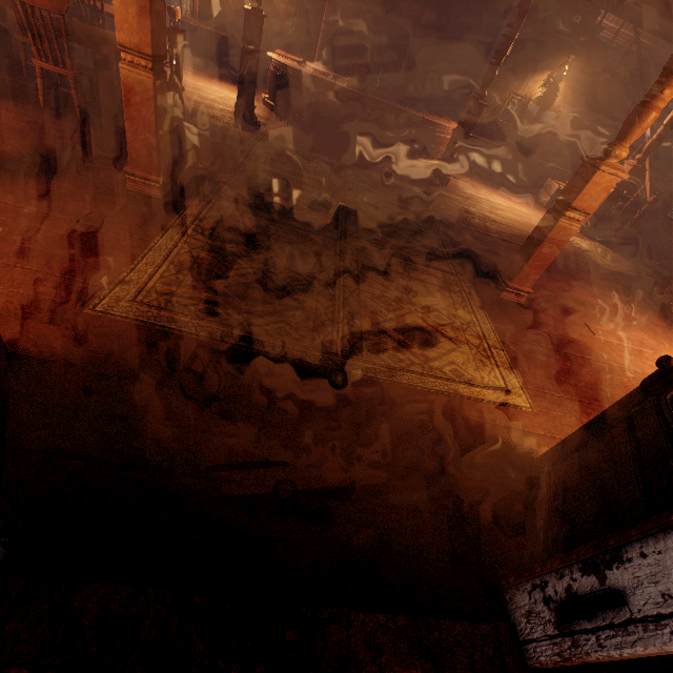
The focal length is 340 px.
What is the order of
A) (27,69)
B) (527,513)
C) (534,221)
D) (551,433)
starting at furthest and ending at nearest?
1. (534,221)
2. (27,69)
3. (551,433)
4. (527,513)

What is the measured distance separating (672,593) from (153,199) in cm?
450

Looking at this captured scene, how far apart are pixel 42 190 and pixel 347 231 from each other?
3.08 meters

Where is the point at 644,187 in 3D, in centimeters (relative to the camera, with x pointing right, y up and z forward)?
(768, 371, 840)

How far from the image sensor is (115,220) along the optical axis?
3070 millimetres

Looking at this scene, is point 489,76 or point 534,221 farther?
point 534,221

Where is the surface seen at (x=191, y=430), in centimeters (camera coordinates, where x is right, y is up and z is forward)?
(-81, -52, 188)

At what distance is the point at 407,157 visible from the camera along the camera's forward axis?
843cm

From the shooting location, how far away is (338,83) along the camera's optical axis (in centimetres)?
756

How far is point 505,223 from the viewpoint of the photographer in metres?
6.99

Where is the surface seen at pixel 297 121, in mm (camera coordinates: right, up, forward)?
(-929, 5068, 7930)

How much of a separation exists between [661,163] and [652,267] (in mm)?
3873

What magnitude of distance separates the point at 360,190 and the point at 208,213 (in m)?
2.92

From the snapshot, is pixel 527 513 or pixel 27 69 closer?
pixel 527 513

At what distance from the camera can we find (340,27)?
8.96 metres

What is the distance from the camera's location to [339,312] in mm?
3023

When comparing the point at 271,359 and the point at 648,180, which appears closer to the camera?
the point at 271,359

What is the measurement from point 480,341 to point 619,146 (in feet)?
7.55

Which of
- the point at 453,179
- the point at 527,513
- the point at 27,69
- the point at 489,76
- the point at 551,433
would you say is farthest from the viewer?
the point at 453,179

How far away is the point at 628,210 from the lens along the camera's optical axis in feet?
29.4

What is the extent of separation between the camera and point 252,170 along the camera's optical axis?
4.87 metres

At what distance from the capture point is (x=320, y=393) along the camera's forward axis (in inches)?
91.7

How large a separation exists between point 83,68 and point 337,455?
18.9 ft
